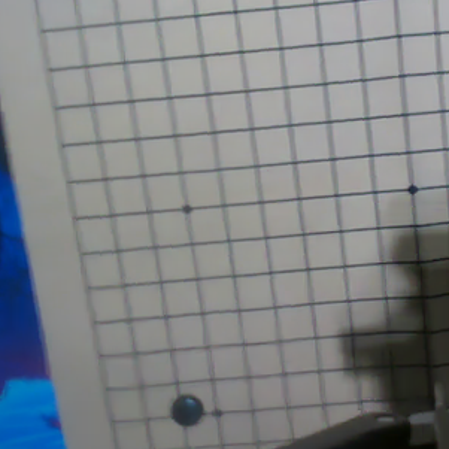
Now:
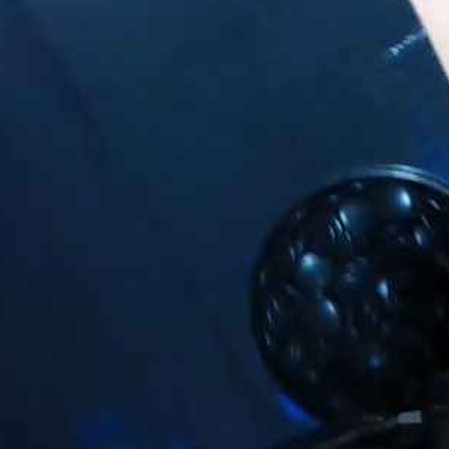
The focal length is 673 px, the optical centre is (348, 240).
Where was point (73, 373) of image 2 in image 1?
out of view
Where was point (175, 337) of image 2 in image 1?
out of view
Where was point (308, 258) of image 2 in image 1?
out of view
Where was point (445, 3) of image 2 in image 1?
[6, 12]
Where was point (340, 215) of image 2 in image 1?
out of view
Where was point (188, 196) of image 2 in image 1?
out of view
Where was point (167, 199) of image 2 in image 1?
out of view
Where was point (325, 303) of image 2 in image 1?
out of view
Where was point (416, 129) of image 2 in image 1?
out of view
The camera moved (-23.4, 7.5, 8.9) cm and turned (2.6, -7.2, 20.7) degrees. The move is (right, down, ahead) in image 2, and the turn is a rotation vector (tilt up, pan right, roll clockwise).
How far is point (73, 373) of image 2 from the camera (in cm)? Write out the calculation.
In image 1: out of view, so can't triangulate
Estimated depth ~ 39.5 cm
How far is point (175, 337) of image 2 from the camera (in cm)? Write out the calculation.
In image 1: out of view, so can't triangulate
Estimated depth ~ 38.7 cm
